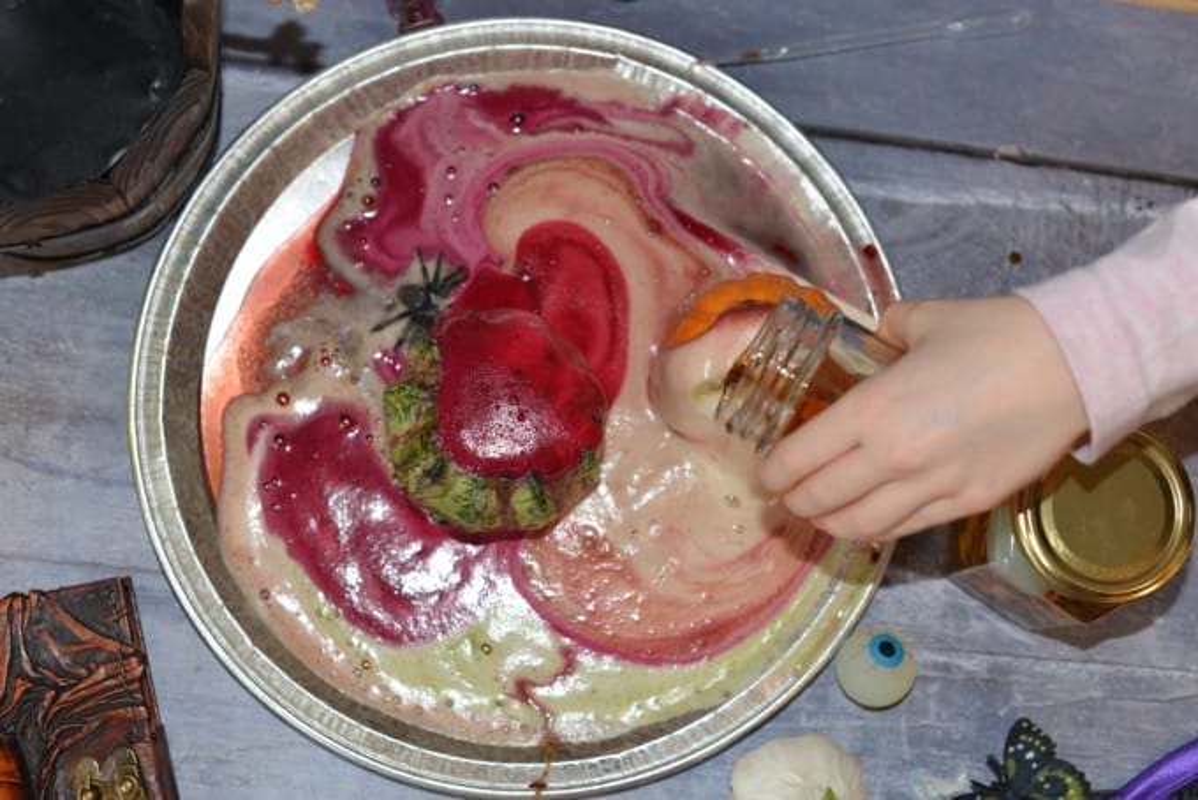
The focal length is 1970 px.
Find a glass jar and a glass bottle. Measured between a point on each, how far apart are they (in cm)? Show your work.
Glass jar: at (1082, 538), depth ≈ 76.7 cm
Glass bottle: at (797, 370), depth ≈ 71.5 cm
Offset across the image ≈ 13.3 cm
Depth offset = 76.7 − 71.5 = 5.2 cm
Total distance = √(offset across the image² + depth offset²) = √(13.3² + 5.2²) = 14.3 cm
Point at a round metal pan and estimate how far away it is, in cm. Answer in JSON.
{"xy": [277, 210], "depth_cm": 80.5}
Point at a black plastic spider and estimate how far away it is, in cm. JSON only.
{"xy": [421, 298], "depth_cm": 80.2}
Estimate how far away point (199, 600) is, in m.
0.766
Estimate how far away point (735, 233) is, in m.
0.817
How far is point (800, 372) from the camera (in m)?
0.712
